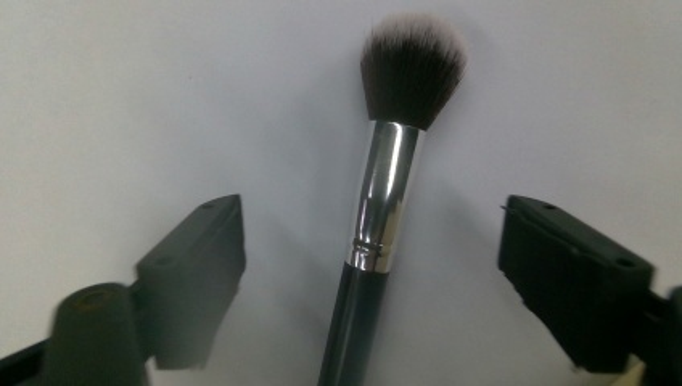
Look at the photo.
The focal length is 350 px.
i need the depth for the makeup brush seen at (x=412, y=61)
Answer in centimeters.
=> 10 cm
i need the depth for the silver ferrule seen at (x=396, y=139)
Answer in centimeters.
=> 11 cm
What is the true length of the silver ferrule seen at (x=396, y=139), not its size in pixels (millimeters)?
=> 49 mm
